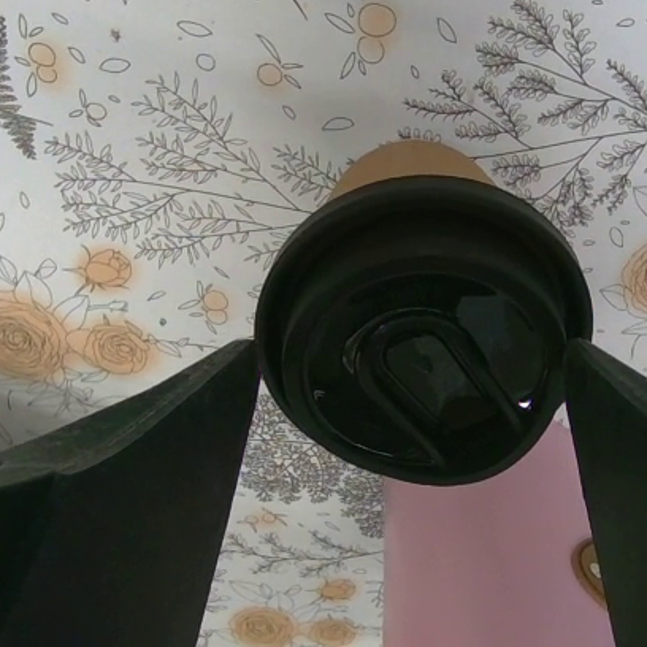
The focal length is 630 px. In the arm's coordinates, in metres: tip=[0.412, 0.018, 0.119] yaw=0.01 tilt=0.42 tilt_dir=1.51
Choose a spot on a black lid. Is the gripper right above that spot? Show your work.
Black lid: pixel (422, 302)
Spot straight below the gripper: (408, 348)
Gap right in the image ≈ 0.003 m
Gap up in the image ≈ 0.012 m
Image right, in the arm's axes = (cos(yaw), sin(yaw)) = (cos(0.01), sin(0.01)) = (1.000, 0.010)
Image up, in the arm's axes = (-sin(yaw), cos(yaw)) = (-0.010, 1.000)
Move = gap right × image right + gap up × image up = 0.003 × (1.000, 0.010) + 0.012 × (-0.010, 1.000) = (0.003, 0.012) m
Target = tip + move = (0.412, 0.018) + (0.003, 0.012) = (0.415, 0.030) m
Distance to move = √(0.003² + 0.012²) = 0.012 m
Lined up (within 0.02 m)? 0.012 < 0.02, so yes
